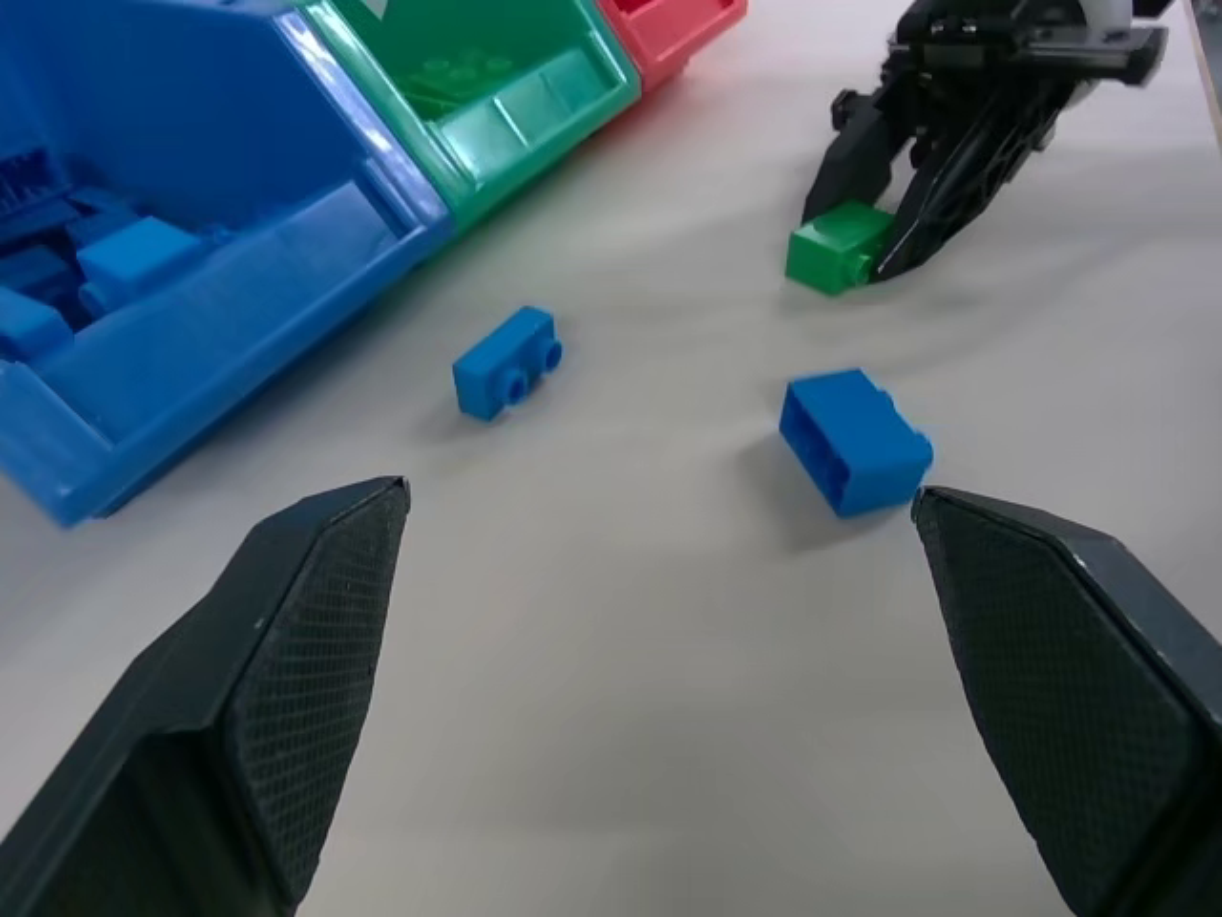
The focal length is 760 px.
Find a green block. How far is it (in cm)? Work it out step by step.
Position in the image: (833, 249)
Edge pixels: (798, 229), (873, 260)
Span in pixels = sqrt((873 - 798)**2 + (260 - 229)**2) = 81 px
Real span ~ 2.6 cm
Depth = focal length * real span / span in pixels = 760 * 2.6 / 81 = 24.4 cm
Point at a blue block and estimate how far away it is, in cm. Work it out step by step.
Position in the image: (863, 457)
Edge pixels: (813, 377), (900, 504)
Span in pixels = sqrt((900 - 813)**2 + (504 - 377)**2) = 154 px
Real span ~ 3.8 cm
Depth = focal length * real span / span in pixels = 760 * 3.8 / 154 = 18.8 cm
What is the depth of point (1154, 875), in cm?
6.0
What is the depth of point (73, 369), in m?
0.16
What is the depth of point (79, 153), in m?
0.25
